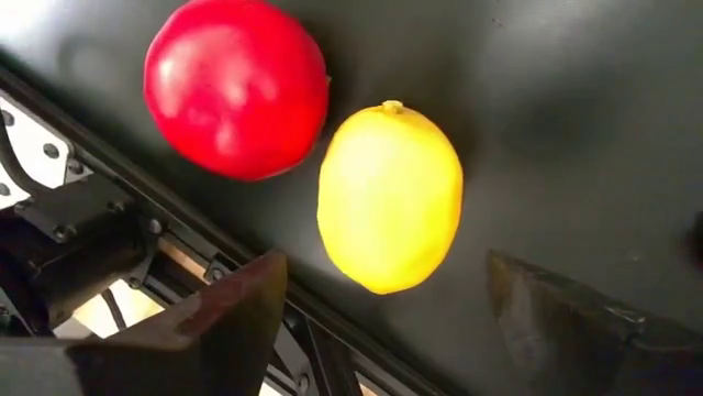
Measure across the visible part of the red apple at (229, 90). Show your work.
Physical size ~ 6.6 cm
Edges: (144, 90), (328, 90)
Size in pixels = 328 - 144 = 184 px
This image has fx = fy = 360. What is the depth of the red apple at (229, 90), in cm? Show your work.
Distance = focal length * physical size / size in pixels = 360 * 6.6 / 184 = 12.9 cm
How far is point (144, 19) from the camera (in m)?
0.18
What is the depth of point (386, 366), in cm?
21.0
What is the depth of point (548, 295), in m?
0.07
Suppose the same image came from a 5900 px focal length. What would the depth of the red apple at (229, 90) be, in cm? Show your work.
Distance = focal length * physical size / size in pixels = 5900 * 6.6 / 184 = 211.6 cm
